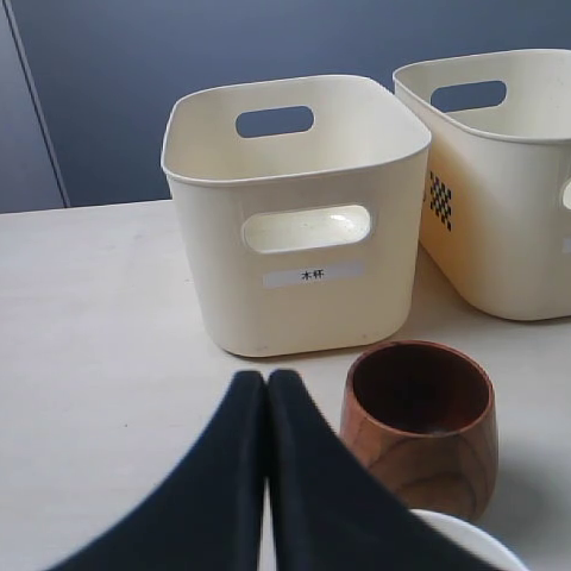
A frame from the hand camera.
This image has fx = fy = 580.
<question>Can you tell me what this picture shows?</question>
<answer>Two cream-colored plastic bins stand on a pale table, with a brown wood-grain cup and part of a white round object in front of them, and dark gripper fingers at the bottom.</answer>
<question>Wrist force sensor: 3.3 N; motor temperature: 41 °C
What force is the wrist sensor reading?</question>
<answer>3.3 N</answer>
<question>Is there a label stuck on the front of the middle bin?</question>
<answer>Yes, there is a small label with dark characters below its handle opening.</answer>
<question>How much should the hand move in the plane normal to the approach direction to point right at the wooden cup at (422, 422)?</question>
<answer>About 3.7 inches to the right and 5.5 inches down.</answer>
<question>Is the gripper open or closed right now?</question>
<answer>The gripper looks closed, with its two dark fingers together.</answer>
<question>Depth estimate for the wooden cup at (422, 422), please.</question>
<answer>About 13.6 inches.</answer>
